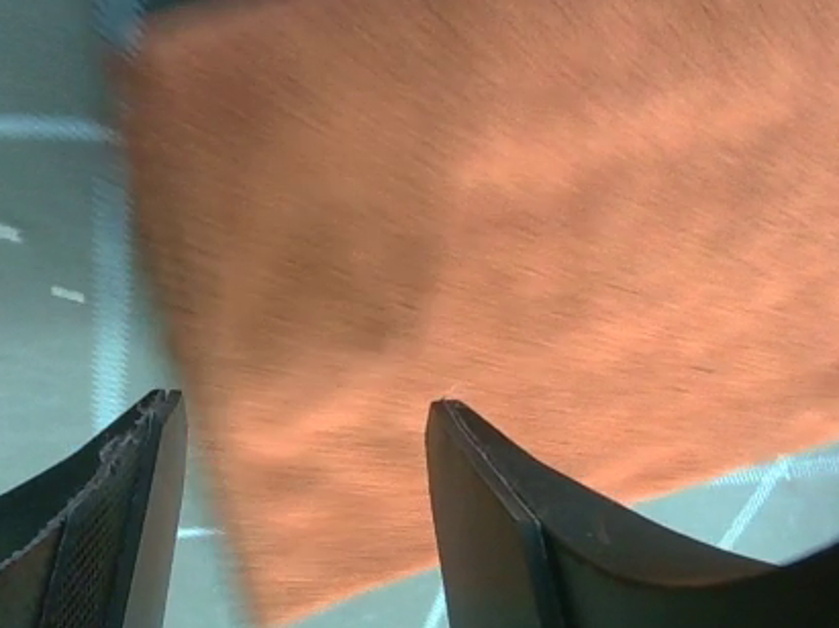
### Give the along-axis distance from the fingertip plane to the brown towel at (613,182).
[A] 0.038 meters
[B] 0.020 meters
[A] 0.038 meters

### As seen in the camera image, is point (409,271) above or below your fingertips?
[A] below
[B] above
[B] above

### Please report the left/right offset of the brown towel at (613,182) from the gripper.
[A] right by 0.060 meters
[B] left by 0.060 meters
[A] right by 0.060 meters

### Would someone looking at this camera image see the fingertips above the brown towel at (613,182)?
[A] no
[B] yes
[A] no

